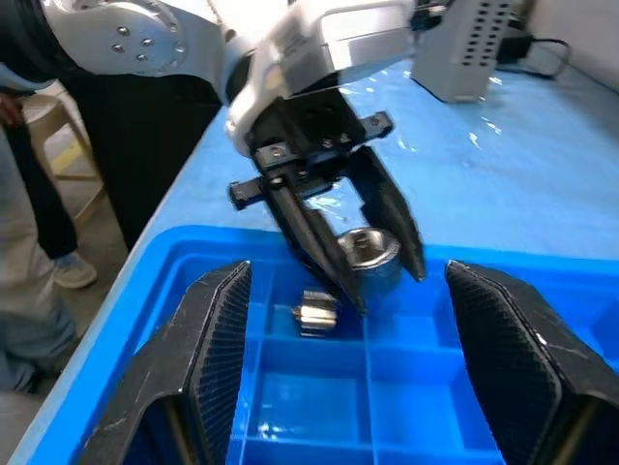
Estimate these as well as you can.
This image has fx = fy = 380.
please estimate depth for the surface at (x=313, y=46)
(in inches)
5.2 in
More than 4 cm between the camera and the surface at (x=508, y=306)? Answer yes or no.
yes
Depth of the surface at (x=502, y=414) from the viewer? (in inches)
2.9 in
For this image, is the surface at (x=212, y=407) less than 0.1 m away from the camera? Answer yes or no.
yes
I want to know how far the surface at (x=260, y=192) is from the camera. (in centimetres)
18.1 cm
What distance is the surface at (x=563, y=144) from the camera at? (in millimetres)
446 mm
